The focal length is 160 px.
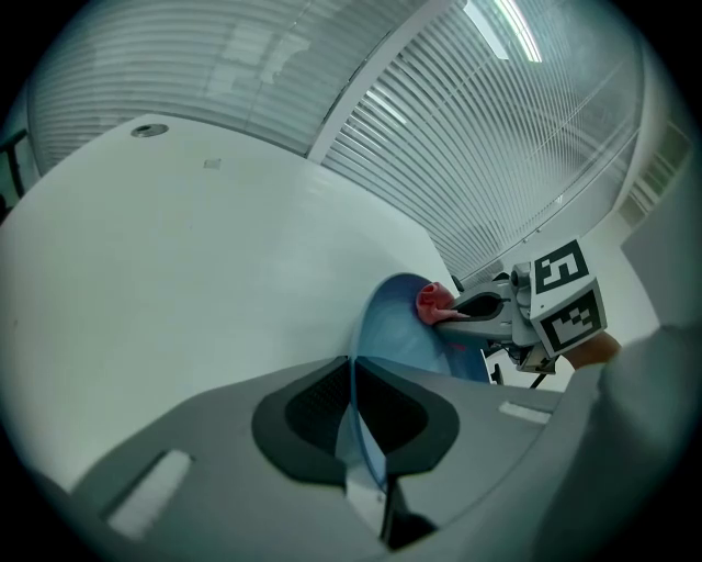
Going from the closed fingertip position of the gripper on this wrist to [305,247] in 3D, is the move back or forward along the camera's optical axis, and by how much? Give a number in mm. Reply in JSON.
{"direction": "forward", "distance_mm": 62}

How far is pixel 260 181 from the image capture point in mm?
184

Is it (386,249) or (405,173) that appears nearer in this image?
(386,249)

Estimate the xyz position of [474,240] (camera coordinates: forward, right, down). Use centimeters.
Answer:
(67.1, 58.2, -18.0)

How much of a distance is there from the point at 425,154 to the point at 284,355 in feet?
1.62

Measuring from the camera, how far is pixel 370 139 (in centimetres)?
30.5

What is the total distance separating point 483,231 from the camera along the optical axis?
62.0cm

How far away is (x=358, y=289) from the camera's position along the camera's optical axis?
185 millimetres

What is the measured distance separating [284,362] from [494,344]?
20.7 cm

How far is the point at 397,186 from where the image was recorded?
41.2 cm

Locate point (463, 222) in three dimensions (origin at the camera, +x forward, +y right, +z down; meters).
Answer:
(0.561, 0.439, -0.223)

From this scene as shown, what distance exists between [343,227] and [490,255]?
102.0 centimetres

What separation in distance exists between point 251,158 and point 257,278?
8.45 inches

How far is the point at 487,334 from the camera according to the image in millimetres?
140

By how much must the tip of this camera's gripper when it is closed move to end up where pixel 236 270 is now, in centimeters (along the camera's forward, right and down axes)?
(0.5, -9.9, -6.0)

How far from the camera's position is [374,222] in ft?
1.01

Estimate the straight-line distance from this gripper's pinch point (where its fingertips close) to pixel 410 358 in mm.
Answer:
93

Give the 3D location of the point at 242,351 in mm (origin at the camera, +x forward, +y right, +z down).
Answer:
(91, -71, 47)

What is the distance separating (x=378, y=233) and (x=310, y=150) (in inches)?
9.03

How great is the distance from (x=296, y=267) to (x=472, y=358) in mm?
287

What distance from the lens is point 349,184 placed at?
34.0 centimetres

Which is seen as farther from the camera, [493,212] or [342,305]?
[493,212]

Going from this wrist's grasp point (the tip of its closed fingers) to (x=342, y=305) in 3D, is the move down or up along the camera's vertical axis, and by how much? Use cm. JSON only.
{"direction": "up", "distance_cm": 2.7}

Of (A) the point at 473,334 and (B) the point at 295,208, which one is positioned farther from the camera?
(B) the point at 295,208

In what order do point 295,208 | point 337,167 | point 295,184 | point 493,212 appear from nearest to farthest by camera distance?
point 295,208 < point 295,184 < point 337,167 < point 493,212

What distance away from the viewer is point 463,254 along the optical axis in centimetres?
75.2

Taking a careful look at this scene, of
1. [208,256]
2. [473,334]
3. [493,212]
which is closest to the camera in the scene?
[208,256]
